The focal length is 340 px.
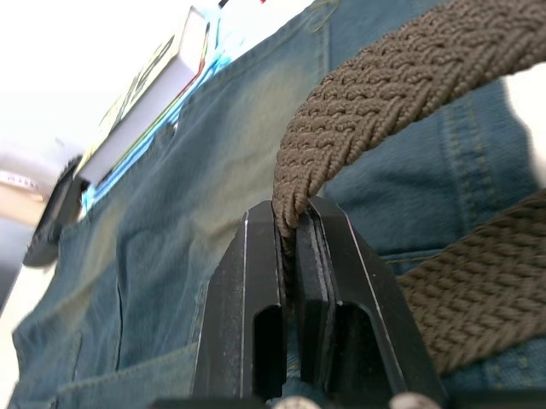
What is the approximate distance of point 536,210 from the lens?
8.9 cm

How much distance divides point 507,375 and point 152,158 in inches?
14.57

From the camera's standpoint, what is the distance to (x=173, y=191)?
11.43 inches

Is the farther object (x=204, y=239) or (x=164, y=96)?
(x=164, y=96)

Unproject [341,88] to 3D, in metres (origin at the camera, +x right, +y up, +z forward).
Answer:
(0.016, 0.025, 0.073)

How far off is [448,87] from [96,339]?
0.991 feet

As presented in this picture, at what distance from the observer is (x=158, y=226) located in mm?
279

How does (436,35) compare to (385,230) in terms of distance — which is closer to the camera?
(436,35)

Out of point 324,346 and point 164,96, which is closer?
point 324,346

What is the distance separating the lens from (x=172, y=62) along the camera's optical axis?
0.388 m

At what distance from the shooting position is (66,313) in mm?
337

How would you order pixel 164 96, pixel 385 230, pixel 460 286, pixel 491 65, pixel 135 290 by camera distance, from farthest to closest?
1. pixel 164 96
2. pixel 135 290
3. pixel 385 230
4. pixel 460 286
5. pixel 491 65

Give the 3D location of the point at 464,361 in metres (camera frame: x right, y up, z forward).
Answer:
(0.047, -0.039, 0.078)

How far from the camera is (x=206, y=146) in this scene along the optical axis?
29.0 cm

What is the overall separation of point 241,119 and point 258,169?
0.070 meters

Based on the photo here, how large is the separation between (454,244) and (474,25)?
2.40 inches

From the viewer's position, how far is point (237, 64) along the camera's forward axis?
12.43 inches

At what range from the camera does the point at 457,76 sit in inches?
2.38

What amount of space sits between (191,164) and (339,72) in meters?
0.234

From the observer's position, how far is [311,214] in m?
0.077

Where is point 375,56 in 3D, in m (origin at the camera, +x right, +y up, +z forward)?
(0.023, 0.031, 0.071)

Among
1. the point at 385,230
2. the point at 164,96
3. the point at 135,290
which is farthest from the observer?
the point at 164,96
